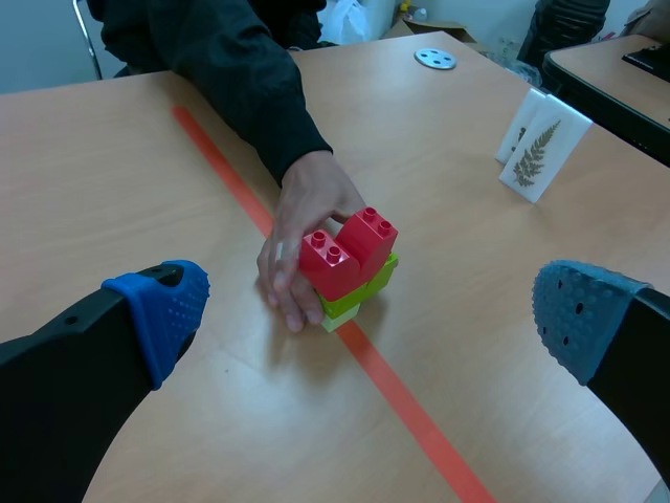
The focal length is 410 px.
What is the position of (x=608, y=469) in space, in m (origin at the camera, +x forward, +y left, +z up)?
(0.302, -0.201, -0.157)

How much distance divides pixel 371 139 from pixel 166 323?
456 millimetres

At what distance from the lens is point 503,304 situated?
385mm

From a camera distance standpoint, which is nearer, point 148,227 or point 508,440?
point 508,440

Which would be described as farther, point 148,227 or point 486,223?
point 486,223

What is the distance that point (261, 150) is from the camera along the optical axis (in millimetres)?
406

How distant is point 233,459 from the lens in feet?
0.887

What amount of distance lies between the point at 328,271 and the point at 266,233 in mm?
134

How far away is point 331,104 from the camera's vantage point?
21.68 inches

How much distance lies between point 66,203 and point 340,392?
30.6 centimetres

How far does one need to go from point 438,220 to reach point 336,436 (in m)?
0.251

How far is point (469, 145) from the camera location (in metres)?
0.543

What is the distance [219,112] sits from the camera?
445 mm

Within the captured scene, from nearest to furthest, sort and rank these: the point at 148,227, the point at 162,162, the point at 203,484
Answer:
the point at 203,484, the point at 148,227, the point at 162,162

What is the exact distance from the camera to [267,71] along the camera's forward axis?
1.317 ft

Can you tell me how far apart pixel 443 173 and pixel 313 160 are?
0.196 meters

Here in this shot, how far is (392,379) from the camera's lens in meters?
0.322

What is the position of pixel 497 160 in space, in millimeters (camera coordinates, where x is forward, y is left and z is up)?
(534, -207, 128)

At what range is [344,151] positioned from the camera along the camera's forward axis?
49.2 centimetres

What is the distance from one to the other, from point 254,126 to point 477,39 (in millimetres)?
2366

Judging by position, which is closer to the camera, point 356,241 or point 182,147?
point 356,241

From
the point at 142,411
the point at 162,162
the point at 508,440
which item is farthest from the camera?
the point at 162,162

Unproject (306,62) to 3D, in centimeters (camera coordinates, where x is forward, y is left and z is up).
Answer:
(61.2, 4.9, 29.4)
